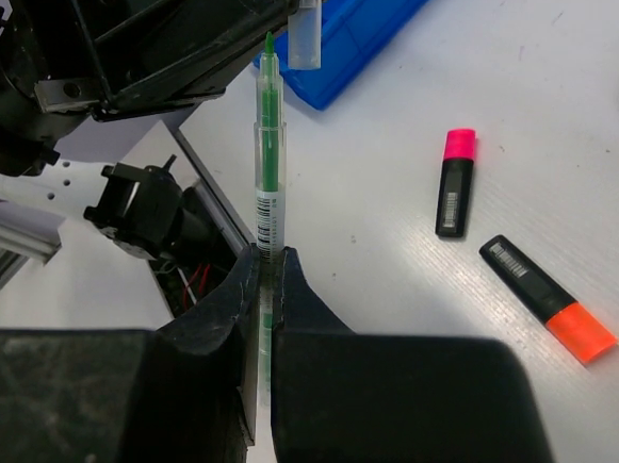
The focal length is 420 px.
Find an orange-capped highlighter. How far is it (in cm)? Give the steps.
Pixel: (582, 334)
Endpoints: (533, 313), (559, 285)
Span in the image = sqrt((559 - 533)^2 + (313 - 285)^2) = 38 px
Real span ≈ 2.7 cm
Distance from the camera = focal length * real span / span in the image = 420 * 2.7 / 38 = 29.8 cm
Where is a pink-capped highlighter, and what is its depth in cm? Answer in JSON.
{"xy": [461, 141], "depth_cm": 38.4}
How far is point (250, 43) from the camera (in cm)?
13.3
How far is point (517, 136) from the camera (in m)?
0.375
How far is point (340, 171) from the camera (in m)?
0.465
